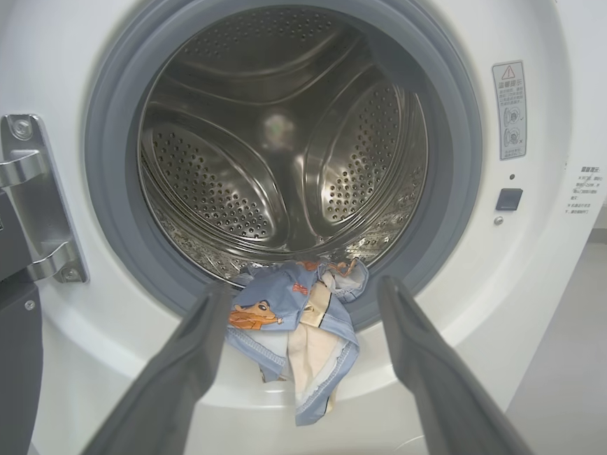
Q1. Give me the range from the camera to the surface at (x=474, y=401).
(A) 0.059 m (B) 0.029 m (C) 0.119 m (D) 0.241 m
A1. A

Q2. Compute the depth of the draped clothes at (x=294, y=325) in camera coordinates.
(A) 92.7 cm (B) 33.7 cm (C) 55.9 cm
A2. B

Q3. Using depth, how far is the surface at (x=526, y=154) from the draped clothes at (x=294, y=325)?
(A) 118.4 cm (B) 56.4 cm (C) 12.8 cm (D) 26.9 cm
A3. D

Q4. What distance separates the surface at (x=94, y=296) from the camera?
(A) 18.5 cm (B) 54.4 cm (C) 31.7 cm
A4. C

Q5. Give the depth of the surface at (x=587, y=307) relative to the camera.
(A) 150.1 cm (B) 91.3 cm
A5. B

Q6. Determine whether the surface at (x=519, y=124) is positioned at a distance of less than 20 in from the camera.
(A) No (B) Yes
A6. B

